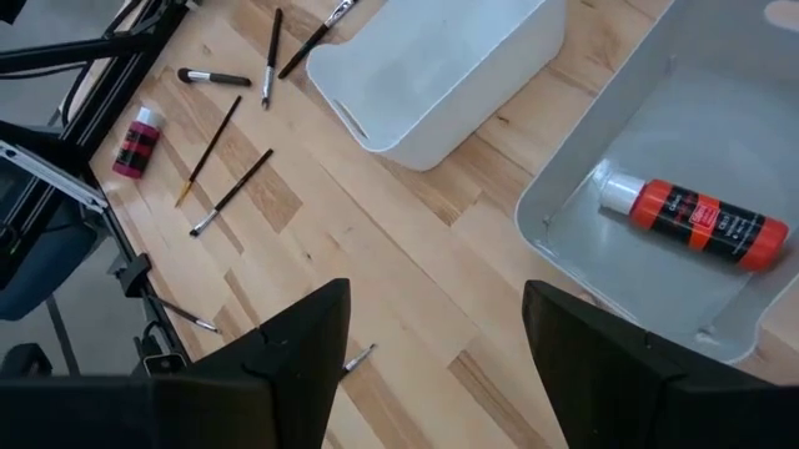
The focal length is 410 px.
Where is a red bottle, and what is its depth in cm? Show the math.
Location: (699, 218)
Edges: (683, 244), (701, 194)
Apparent size = √((701 − 683)² + (244 − 194)²) = 53 px
Physical size ≈ 3.3 cm
Depth = focal length × physical size / apparent size = 410 × 3.3 / 53 = 25.5 cm
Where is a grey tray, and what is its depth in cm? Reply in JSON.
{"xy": [538, 198], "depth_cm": 28.0}
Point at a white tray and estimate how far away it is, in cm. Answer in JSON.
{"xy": [425, 75], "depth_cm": 39.7}
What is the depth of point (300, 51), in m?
0.479
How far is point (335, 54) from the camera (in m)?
0.379
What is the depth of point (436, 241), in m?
0.363
